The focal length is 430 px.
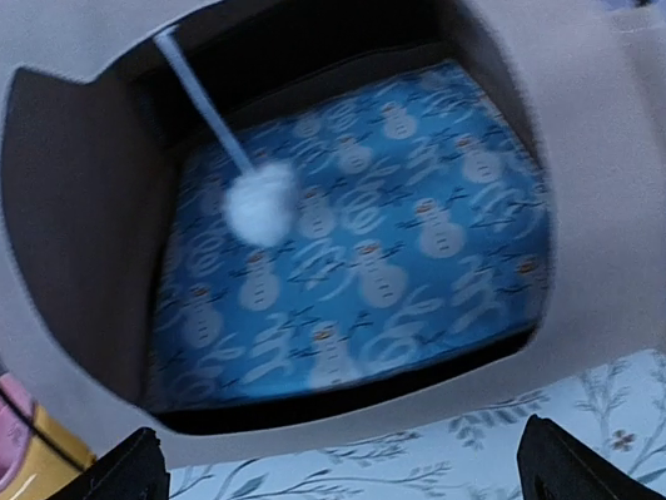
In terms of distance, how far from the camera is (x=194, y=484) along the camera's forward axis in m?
0.26

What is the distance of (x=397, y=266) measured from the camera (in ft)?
0.99

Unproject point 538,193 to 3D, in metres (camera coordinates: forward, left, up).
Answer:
(0.281, -0.148, 0.040)

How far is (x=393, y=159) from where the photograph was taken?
36.1 cm

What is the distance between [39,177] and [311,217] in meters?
0.22

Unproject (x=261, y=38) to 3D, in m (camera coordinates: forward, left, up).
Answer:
(0.379, 0.071, 0.206)

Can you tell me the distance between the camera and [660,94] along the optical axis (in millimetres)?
108

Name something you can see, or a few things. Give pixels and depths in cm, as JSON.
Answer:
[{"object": "blue cushion", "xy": [412, 251], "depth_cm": 30.3}, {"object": "pet tent", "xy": [600, 176], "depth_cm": 13.6}, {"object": "white pom-pom", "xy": [262, 203], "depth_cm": 19.1}]

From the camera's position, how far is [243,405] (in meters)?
0.27

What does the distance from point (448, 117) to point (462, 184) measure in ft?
0.27

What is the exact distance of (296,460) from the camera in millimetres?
254

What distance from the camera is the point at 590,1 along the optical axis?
0.10m

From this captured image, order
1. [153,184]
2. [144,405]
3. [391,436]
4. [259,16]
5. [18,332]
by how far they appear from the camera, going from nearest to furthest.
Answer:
1. [18,332]
2. [391,436]
3. [144,405]
4. [259,16]
5. [153,184]

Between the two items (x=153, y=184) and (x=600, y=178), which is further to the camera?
(x=153, y=184)

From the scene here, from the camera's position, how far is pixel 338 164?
15.14 inches

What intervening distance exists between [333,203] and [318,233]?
31 millimetres

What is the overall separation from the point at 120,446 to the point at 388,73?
0.43 m

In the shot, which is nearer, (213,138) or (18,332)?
(18,332)
